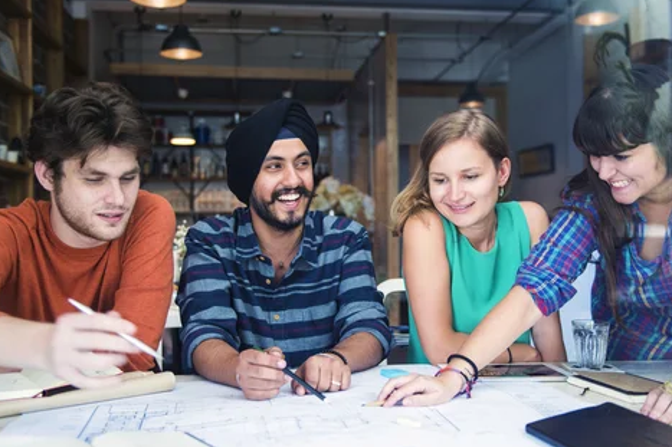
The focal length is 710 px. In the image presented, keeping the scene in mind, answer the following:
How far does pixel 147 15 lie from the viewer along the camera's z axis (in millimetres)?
6489

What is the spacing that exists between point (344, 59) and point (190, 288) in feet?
19.2

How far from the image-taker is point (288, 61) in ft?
24.2

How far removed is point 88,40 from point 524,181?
12.3 feet

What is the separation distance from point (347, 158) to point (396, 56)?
1533mm

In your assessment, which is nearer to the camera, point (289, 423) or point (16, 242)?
point (289, 423)

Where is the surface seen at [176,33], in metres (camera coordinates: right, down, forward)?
(-1.21, -1.44, 5.43)

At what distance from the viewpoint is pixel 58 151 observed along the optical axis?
139 centimetres

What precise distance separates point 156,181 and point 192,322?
646 cm

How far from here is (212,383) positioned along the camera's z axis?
1356 millimetres

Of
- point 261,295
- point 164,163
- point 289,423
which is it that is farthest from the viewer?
point 164,163

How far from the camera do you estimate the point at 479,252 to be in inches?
70.7

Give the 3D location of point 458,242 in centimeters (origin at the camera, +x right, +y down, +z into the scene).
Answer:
(31, 5, 179)

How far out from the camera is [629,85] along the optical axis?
4.72 ft

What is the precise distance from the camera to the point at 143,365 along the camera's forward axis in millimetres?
1254

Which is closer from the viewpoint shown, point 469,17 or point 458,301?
point 458,301

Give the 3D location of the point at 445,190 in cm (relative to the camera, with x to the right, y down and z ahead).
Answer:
(27, -8, 176)

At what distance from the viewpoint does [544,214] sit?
1854 millimetres

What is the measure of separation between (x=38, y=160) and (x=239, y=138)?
45 cm

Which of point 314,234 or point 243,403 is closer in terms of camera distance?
point 243,403

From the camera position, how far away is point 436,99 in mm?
6919

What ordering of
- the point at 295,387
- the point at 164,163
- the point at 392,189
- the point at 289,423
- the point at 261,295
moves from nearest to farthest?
the point at 289,423 < the point at 295,387 < the point at 261,295 < the point at 392,189 < the point at 164,163

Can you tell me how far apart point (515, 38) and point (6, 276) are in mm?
6166
